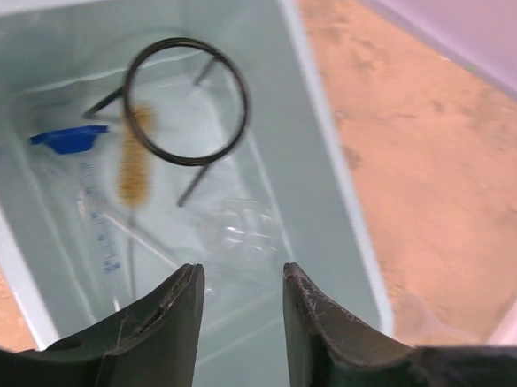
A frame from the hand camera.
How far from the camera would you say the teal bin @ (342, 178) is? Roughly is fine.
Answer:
approximately 27 cm
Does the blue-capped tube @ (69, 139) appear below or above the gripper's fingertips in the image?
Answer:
above
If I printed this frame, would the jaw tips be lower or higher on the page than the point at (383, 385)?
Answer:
higher
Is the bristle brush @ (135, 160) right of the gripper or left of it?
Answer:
left
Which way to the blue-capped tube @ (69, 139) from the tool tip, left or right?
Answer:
left
